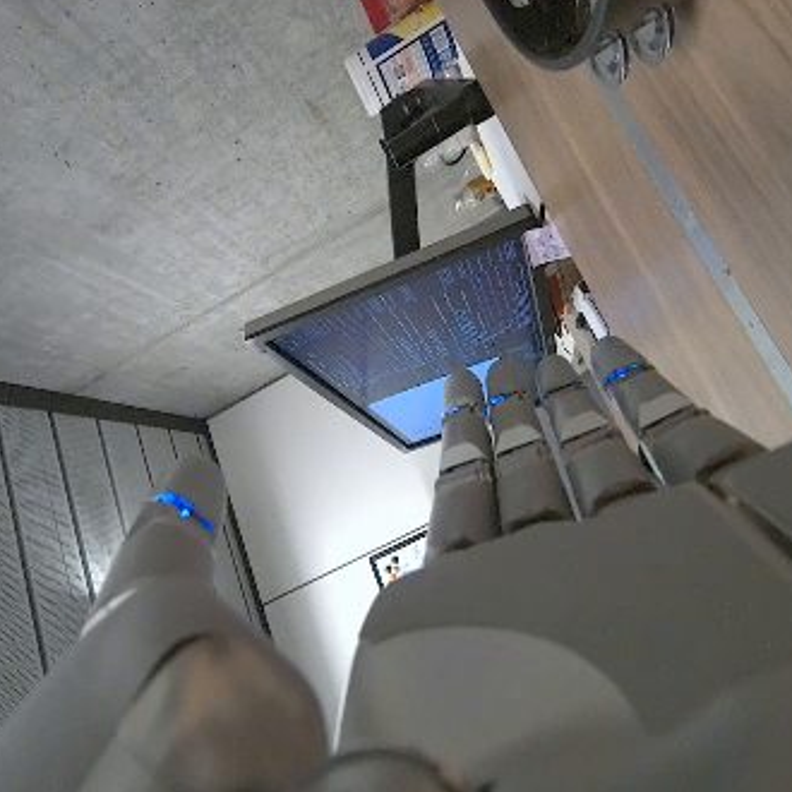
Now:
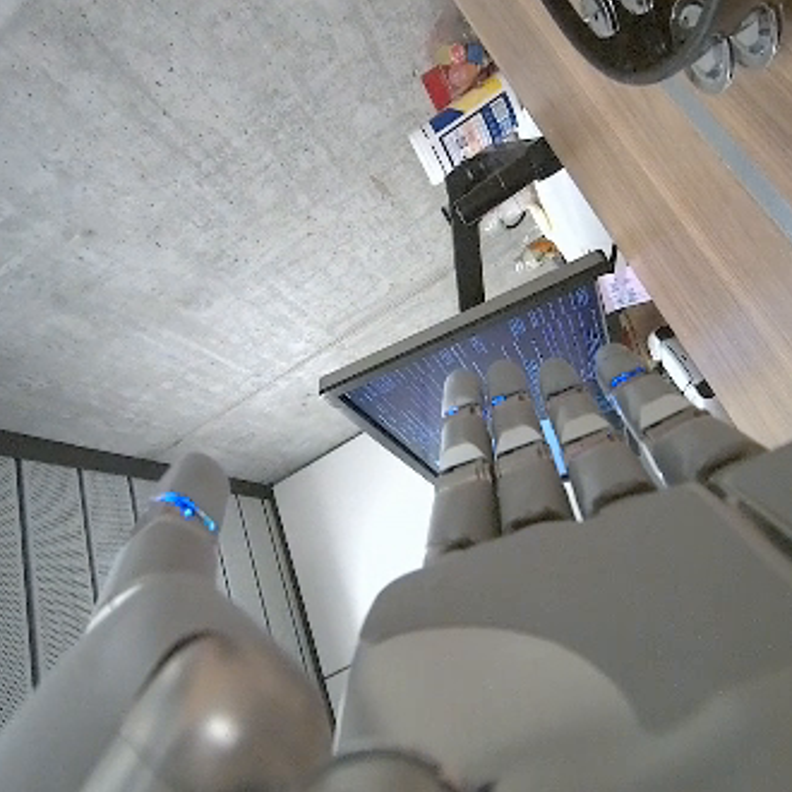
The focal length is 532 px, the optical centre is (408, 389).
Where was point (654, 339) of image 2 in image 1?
[577, 291]
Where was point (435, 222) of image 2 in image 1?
[374, 153]
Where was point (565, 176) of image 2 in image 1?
[497, 123]
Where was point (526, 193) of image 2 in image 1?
[465, 130]
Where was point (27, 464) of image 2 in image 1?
out of view
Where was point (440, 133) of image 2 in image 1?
[377, 59]
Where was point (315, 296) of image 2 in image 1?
[247, 226]
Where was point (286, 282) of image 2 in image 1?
[215, 210]
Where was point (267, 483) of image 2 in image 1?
[201, 418]
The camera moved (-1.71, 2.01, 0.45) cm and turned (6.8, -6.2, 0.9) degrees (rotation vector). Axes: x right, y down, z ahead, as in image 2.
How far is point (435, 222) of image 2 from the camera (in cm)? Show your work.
In image 1: (374, 153)
Lens distortion: small, but non-square pixels can throw off triangulation
Estimated depth ≈ 157.2 cm
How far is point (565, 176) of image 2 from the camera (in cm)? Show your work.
In image 1: (497, 123)
Lens distortion: small, but non-square pixels can throw off triangulation
Estimated depth ≈ 94.1 cm
